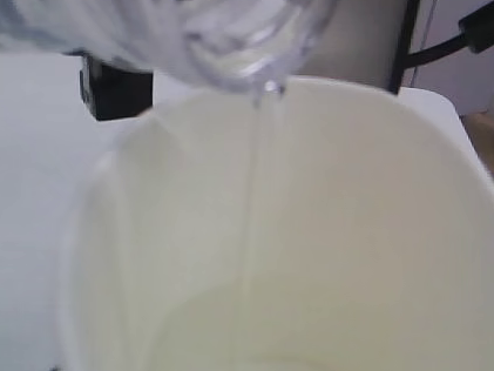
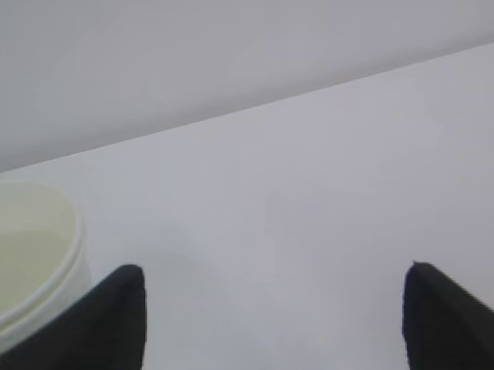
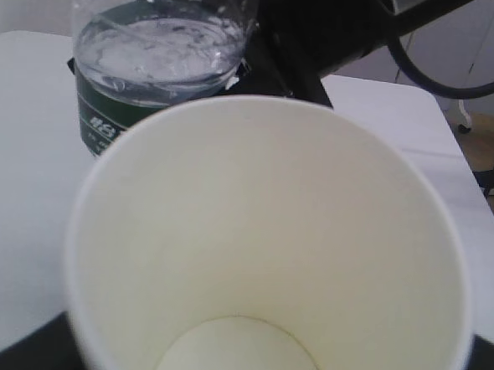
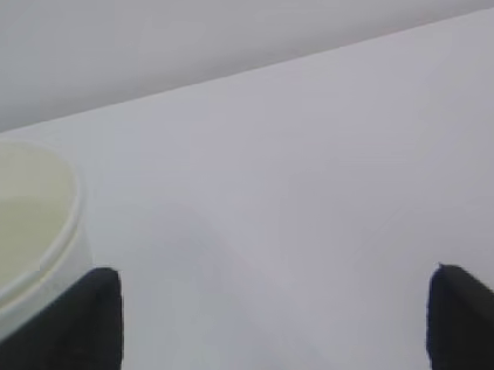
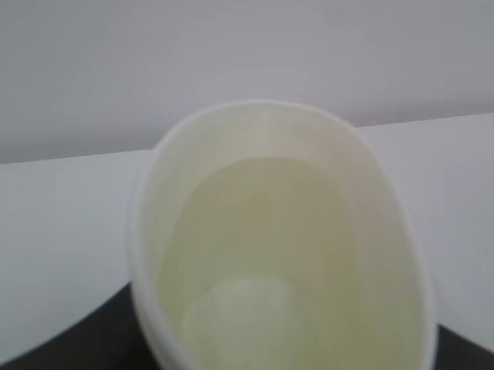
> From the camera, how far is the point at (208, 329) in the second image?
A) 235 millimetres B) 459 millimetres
A
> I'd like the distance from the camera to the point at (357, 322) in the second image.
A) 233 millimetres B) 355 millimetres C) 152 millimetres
A
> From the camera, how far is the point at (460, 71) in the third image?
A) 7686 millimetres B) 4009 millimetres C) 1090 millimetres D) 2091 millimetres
D
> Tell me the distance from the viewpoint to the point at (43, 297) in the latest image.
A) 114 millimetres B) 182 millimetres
B
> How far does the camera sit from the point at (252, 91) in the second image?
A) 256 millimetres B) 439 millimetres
B
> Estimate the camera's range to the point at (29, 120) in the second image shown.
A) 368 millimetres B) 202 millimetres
A
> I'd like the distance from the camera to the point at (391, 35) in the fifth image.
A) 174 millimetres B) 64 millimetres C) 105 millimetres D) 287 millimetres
D
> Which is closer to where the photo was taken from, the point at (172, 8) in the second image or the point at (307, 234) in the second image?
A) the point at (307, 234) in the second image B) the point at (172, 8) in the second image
A
